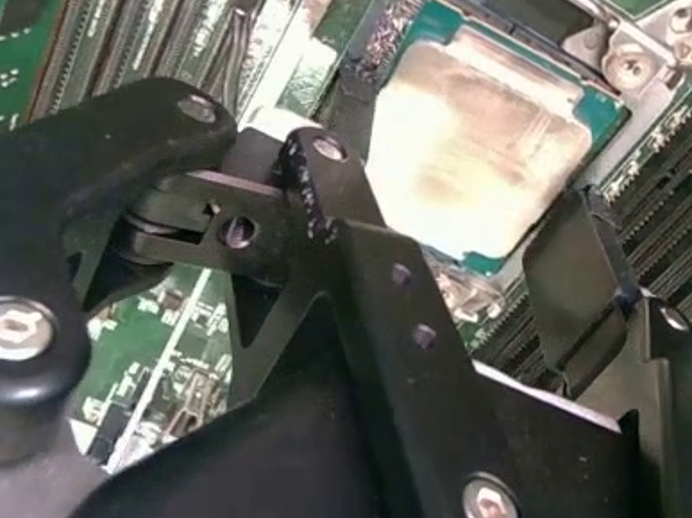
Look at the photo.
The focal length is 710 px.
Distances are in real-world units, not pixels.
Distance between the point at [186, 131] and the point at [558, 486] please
67 mm
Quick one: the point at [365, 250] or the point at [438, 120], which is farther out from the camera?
The point at [438, 120]
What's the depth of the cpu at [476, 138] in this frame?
144 mm
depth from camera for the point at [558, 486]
78 mm
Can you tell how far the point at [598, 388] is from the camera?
112 mm
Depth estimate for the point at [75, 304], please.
69 mm
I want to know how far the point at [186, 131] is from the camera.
102 mm
